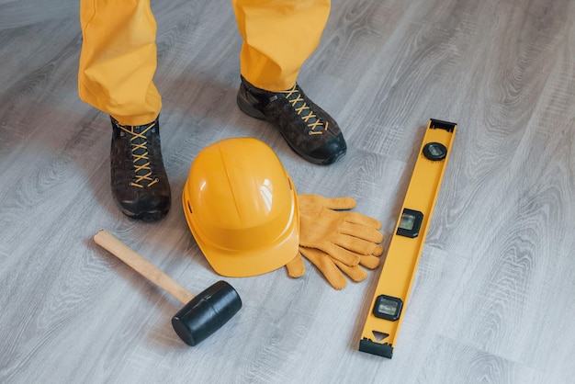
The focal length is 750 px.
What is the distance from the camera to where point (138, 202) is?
1889 mm

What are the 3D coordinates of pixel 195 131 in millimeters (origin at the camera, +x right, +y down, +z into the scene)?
(-267, -174, 2172)

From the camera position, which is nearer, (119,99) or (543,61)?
(119,99)

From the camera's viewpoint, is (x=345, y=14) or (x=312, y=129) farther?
(x=345, y=14)

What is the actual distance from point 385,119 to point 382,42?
393 millimetres

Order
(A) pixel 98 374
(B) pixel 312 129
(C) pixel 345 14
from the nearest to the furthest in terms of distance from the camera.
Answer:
1. (A) pixel 98 374
2. (B) pixel 312 129
3. (C) pixel 345 14

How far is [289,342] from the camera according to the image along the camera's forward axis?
1.67 meters

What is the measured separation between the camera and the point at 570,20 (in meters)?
2.59

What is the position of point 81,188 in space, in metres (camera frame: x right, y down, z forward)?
(-0.55, -0.01, 2.02)

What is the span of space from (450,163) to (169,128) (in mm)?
806

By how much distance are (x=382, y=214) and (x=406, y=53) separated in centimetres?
73

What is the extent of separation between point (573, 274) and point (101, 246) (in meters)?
1.15

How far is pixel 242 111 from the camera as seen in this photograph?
223cm

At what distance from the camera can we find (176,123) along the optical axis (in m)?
2.20

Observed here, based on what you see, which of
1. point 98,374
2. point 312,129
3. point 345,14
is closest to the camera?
point 98,374

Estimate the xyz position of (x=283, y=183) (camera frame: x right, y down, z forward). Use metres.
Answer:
(-0.01, -0.02, 1.78)

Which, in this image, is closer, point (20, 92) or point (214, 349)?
point (214, 349)

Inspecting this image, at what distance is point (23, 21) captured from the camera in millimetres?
2520

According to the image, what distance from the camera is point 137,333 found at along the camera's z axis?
169 centimetres

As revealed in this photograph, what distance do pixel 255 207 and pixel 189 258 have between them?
25 cm

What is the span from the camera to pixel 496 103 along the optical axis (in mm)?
2262

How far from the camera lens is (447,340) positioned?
1675mm

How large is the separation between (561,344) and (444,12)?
134cm
